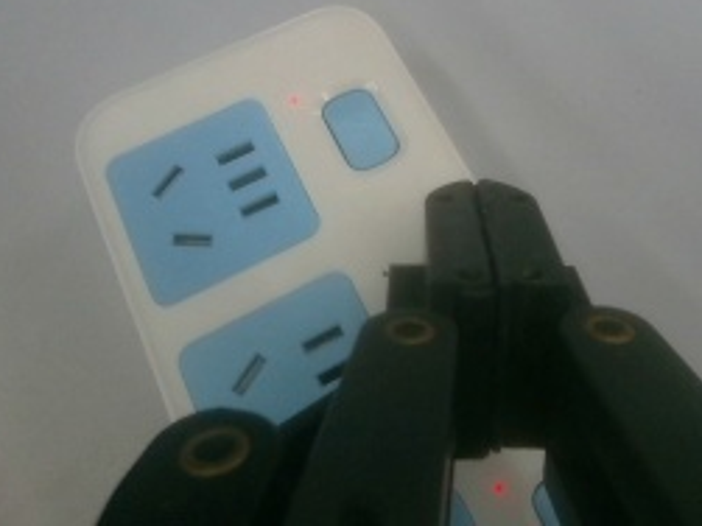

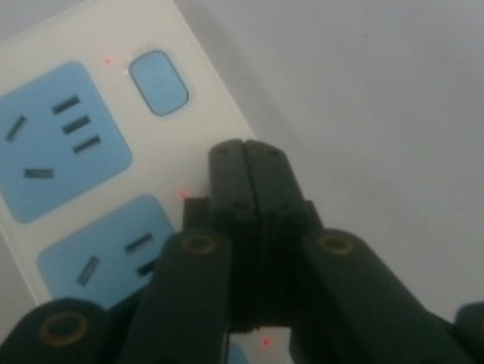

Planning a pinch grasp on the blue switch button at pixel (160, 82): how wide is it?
0.012 metres.
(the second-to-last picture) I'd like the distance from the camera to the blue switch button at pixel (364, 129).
0.127 metres.
